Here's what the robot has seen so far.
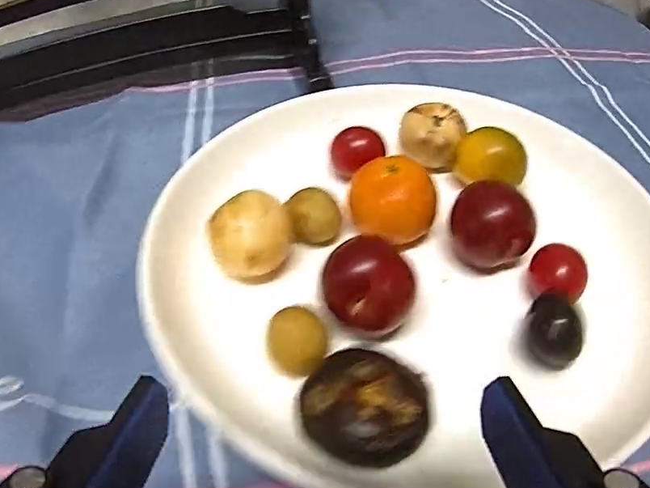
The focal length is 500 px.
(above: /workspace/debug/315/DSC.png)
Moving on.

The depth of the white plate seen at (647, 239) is 214 millimeters.
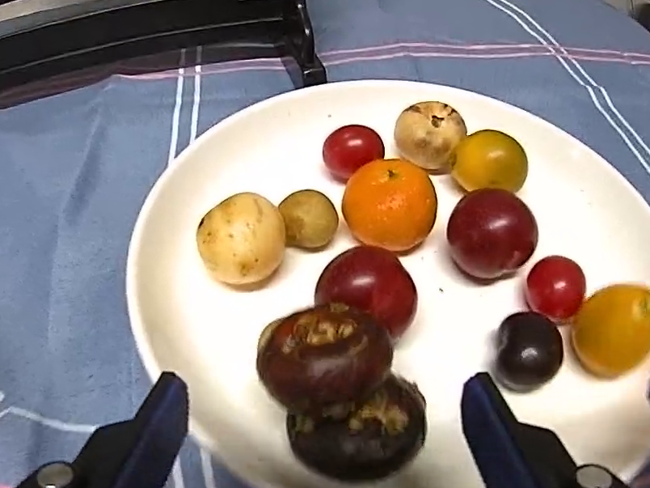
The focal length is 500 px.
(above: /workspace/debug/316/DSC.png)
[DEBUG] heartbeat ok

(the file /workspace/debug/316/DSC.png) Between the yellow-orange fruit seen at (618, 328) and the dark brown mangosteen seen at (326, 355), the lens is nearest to the dark brown mangosteen.
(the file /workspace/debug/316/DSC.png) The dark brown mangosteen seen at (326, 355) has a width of 40 millimeters.
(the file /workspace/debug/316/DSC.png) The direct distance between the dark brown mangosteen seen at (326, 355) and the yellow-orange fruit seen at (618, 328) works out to 114 millimeters.
